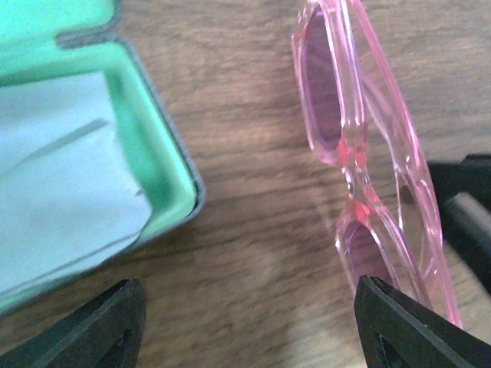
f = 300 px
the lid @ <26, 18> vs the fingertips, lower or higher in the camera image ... higher
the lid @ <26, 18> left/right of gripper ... left
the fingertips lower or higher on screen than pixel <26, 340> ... higher
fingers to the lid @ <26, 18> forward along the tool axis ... 0.022 metres
